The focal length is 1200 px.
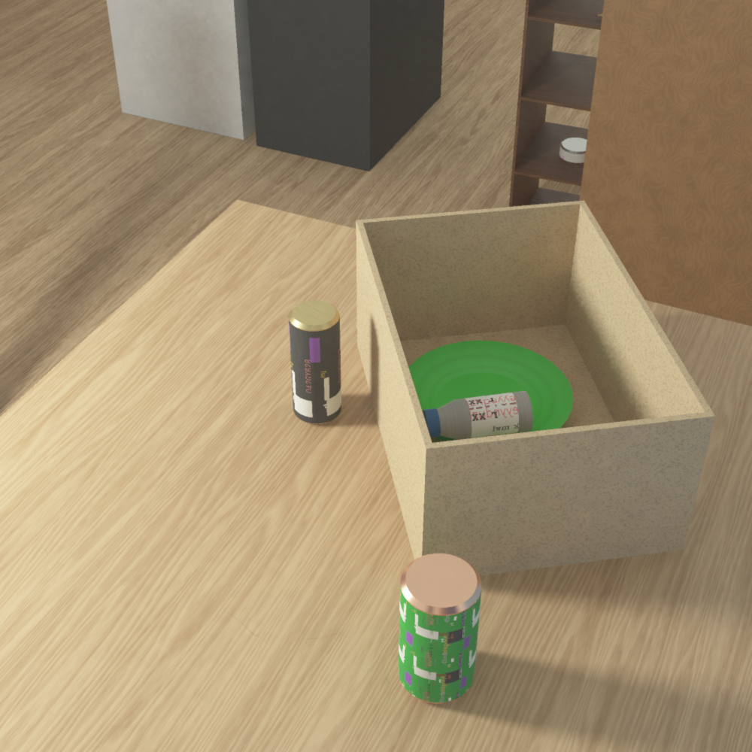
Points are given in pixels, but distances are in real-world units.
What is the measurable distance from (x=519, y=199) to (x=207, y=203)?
86.2 centimetres

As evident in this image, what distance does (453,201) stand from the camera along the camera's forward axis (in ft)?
10.990

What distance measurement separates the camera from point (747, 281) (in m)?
2.601

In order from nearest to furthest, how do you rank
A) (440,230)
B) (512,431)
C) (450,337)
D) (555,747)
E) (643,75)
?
(555,747)
(512,431)
(440,230)
(450,337)
(643,75)

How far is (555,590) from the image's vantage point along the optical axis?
1.120m

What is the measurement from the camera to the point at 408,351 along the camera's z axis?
1.403 metres

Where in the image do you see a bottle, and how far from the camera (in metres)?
(481, 416), 1.235 metres

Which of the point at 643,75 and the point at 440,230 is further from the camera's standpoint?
the point at 643,75

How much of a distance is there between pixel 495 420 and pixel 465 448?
0.704ft

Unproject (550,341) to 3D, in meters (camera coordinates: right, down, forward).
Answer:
(0.206, -0.041, 1.420)

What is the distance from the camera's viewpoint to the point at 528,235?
1.356 meters

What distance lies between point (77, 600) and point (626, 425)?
526 millimetres

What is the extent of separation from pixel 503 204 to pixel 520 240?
6.597ft

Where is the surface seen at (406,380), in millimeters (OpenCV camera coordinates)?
(28, 4, 1093)

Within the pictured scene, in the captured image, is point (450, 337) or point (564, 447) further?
point (450, 337)

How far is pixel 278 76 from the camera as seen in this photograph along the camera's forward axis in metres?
3.420

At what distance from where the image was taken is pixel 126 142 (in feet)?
11.867

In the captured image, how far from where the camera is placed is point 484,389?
134.1 centimetres
